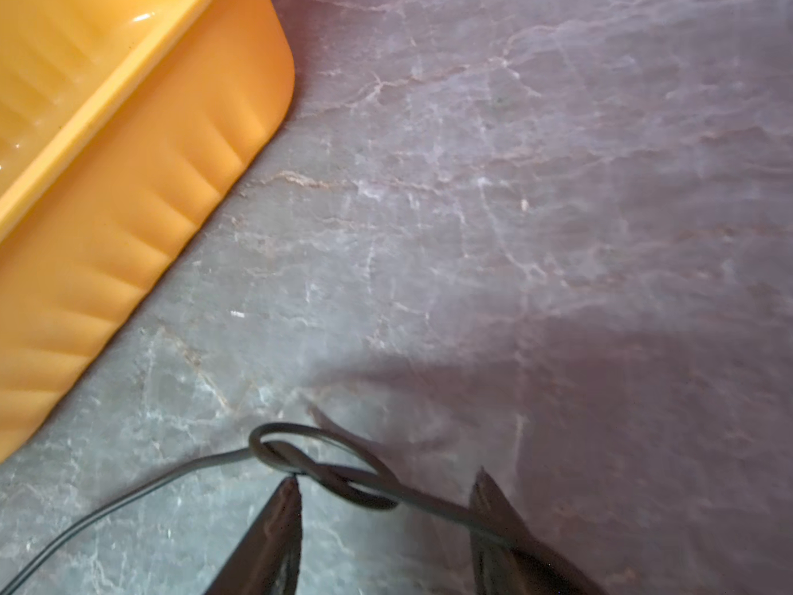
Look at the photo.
Side of the gripper the yellow bin at column 62, row 94 is on (as seen in the image): left
Vertical direction of the knot at column 277, row 453 from the yellow bin at column 62, row 94 in the frame: down
In the frame, the yellow bin at column 62, row 94 relative to the knot at column 277, row 453 is on the left.
toward the knot at column 277, row 453, the camera-relative depth direction for the yellow bin at column 62, row 94: closer
